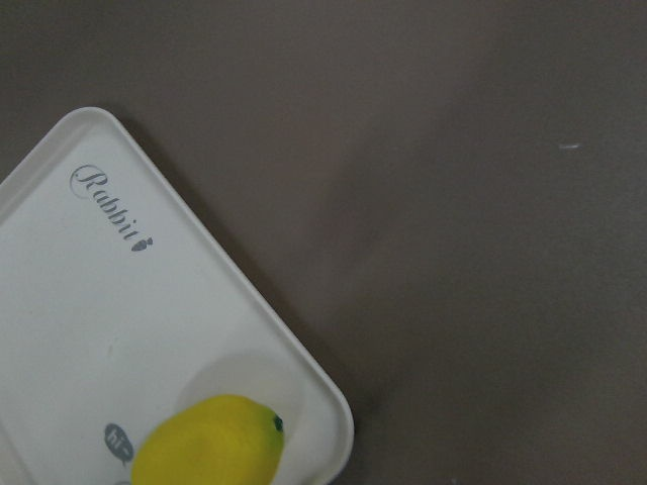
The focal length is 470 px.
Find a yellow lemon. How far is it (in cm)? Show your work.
Pixel: (223, 442)
Edge pixels: (147, 440), (283, 440)
Size in pixels = 283 - 147 = 136 px
Actual size ~ 7.1 cm
Depth = focal length * actual size / size in pixels = 470 * 7.1 / 136 = 24.5 cm
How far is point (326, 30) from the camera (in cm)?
30.7
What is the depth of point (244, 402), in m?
0.253
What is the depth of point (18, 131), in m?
0.361
